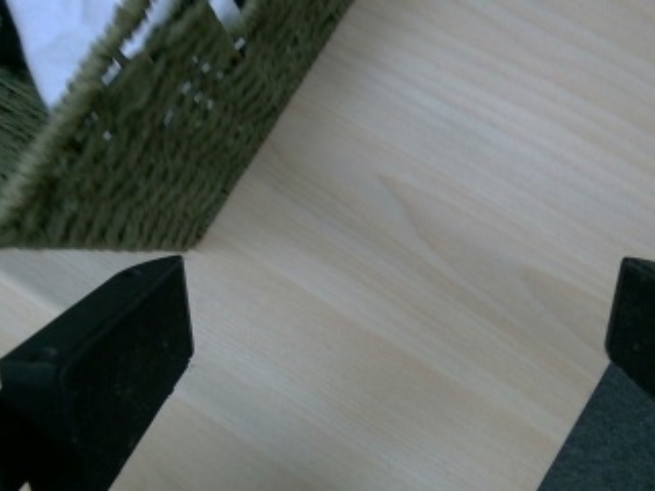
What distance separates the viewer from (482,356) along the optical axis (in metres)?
0.222

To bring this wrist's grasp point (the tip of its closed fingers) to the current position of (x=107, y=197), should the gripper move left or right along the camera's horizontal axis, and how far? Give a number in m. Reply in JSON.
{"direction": "left", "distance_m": 0.092}

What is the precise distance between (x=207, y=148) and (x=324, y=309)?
0.322ft

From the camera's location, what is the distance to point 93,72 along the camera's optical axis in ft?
0.402

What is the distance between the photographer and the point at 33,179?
0.122m

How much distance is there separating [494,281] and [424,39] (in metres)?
0.133

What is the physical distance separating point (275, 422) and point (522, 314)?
140mm

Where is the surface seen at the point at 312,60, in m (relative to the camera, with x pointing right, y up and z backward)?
(-0.008, 0.098, -0.236)

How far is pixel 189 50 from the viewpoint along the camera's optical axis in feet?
0.491

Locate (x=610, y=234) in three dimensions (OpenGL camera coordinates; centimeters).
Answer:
(14.4, 0.6, -21.5)

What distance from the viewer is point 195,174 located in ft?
0.664

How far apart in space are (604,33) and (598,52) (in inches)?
0.42

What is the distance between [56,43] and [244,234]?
119 mm

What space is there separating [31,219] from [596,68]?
25.6 cm

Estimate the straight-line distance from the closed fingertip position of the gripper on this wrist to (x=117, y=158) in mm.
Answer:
100

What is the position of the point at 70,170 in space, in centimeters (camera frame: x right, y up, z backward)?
(-7.4, 2.2, -13.4)

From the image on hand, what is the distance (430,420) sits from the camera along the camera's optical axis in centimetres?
22.4

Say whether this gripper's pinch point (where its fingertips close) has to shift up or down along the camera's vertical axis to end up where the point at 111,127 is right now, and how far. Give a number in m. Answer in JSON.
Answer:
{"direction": "up", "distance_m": 0.042}

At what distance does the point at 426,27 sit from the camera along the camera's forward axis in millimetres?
234

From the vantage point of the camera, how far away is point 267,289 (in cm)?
23.8

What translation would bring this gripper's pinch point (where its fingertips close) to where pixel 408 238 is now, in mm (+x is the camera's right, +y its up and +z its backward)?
(25, 10, -118)

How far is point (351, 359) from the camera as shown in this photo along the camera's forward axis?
0.231 meters
